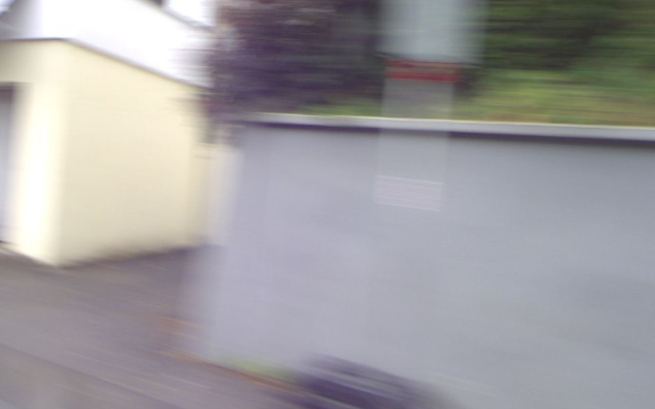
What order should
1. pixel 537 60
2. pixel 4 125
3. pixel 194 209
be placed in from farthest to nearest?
pixel 194 209, pixel 4 125, pixel 537 60

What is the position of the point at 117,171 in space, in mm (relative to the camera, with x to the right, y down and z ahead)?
(-2874, -425, 9538)

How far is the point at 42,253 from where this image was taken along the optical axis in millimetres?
8288

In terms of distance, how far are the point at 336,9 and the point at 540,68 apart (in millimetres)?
1505

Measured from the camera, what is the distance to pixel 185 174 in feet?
37.6

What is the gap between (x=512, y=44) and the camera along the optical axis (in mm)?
5164

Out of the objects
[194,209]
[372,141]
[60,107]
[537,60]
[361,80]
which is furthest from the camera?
[194,209]

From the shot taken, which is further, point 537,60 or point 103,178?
point 103,178

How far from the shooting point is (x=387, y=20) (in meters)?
5.85

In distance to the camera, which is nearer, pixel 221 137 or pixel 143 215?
pixel 221 137

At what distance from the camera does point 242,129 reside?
205 inches

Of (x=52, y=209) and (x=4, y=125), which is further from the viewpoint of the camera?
(x=4, y=125)

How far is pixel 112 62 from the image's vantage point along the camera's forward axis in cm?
924

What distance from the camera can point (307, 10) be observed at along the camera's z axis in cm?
511

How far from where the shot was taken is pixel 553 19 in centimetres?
512

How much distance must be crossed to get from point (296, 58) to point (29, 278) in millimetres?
4174

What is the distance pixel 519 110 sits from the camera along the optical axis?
4882 mm

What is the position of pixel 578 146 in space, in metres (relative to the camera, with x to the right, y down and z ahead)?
(1.33, -0.31, 4.26)

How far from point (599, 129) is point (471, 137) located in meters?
0.67

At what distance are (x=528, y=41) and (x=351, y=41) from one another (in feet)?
4.60

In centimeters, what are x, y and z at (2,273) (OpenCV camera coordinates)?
(-355, 74, 741)

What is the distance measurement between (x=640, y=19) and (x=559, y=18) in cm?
47

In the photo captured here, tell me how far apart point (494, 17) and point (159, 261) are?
6262 millimetres
